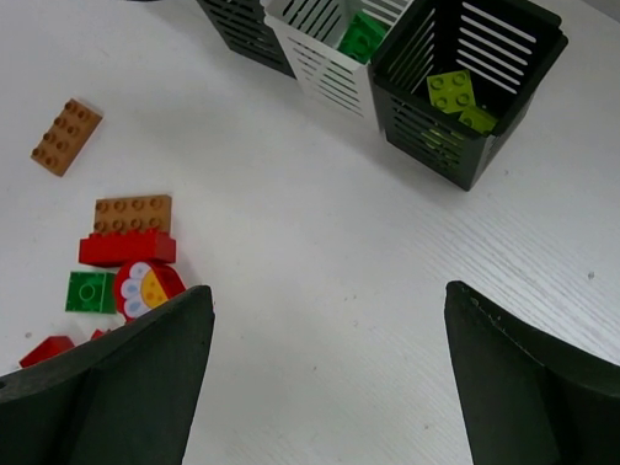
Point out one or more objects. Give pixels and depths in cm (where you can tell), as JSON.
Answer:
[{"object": "black container", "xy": [472, 55], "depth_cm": 33.2}, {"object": "white container", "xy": [319, 31]}, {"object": "green brick", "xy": [362, 37], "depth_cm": 35.1}]

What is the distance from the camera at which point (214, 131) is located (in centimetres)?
41.0

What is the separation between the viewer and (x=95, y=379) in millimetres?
83

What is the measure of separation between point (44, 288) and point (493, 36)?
39.5cm

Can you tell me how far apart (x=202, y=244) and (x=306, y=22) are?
0.184 metres

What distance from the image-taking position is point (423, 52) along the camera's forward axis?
0.320 metres

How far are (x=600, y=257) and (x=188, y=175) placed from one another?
12.56 inches

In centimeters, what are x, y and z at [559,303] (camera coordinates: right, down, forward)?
(17.2, 4.9, 32.2)

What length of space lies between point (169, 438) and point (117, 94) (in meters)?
0.392

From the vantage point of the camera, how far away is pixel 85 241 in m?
0.382

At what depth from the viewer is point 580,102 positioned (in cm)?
34.5

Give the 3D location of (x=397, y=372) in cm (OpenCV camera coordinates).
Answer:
(6.2, 9.8, 33.9)

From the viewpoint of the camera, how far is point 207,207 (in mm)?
397

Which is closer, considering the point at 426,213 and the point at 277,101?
the point at 426,213

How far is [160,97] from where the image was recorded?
0.428 metres

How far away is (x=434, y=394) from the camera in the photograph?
1.082 feet

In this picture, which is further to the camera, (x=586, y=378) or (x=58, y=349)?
(x=58, y=349)

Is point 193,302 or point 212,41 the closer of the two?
point 193,302
